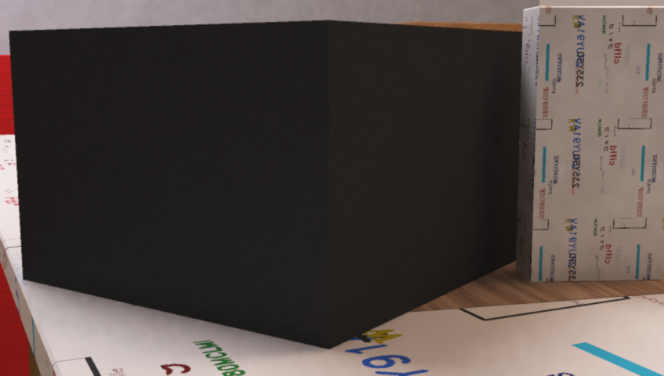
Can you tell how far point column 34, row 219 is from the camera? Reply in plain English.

58.7cm or so.

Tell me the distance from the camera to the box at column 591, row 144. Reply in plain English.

Approximately 57.8cm.

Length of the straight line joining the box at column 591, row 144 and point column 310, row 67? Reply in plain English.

Approximately 23.2cm.

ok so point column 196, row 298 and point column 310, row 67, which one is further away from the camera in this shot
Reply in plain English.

I think point column 196, row 298.

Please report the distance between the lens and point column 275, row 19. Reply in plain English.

383.8cm, roughly.

